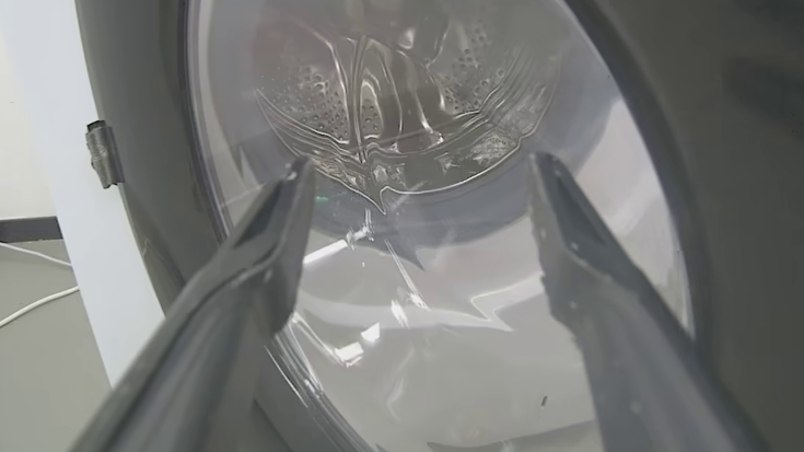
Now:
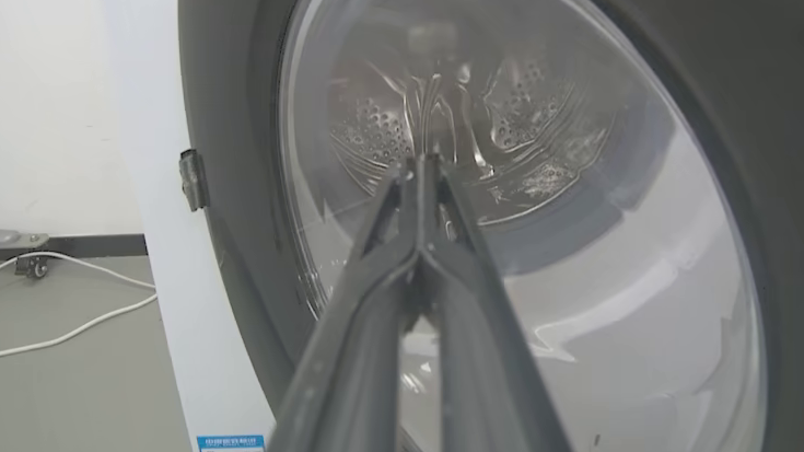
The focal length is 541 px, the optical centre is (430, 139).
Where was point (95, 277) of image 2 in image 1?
[28, 262]
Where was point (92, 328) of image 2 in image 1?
[24, 317]
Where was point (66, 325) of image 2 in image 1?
out of view
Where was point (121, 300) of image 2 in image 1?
[57, 285]
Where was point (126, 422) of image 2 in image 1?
[62, 413]
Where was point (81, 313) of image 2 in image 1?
[12, 301]
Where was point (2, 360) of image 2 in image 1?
out of view
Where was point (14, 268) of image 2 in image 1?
out of view
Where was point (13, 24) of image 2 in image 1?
out of view
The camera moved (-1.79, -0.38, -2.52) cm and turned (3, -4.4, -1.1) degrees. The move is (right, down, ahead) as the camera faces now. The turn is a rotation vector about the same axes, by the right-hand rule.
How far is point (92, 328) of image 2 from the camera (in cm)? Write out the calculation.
Same point in image 1: (24, 317)
Lens distortion: too large to triangulate
Estimated depth ~ 93.8 cm
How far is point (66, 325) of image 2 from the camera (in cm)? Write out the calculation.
Same point in image 1: out of view, so can't triangulate
Estimated depth ~ 94.5 cm
